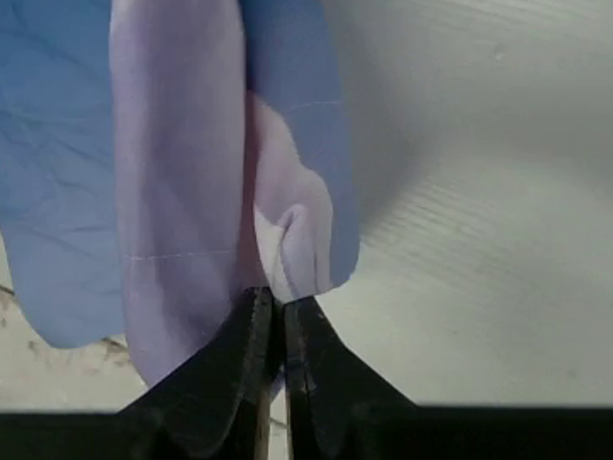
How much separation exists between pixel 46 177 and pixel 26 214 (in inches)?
1.01

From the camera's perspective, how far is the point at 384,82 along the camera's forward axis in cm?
29.3

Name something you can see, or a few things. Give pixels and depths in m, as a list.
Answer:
- cloth (182, 60): 0.138 m

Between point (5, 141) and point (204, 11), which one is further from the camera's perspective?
point (5, 141)

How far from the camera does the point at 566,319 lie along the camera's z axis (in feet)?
0.98

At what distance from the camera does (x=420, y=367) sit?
327mm

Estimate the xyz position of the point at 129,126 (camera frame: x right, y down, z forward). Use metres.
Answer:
(-0.038, -0.022, 0.140)

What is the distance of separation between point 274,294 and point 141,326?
3.2 cm

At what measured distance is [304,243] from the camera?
0.14m

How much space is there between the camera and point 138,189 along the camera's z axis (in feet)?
0.47

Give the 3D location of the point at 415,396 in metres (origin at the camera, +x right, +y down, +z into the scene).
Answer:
(0.053, 0.081, 0.332)

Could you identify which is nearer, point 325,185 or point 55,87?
point 325,185

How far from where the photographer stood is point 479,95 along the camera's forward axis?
0.930ft

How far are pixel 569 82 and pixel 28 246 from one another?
0.28m

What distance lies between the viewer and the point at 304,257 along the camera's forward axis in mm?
145

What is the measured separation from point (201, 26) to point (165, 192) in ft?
0.12

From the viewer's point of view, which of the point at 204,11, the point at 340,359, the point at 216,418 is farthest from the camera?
the point at 204,11

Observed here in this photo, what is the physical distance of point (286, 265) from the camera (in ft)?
0.47
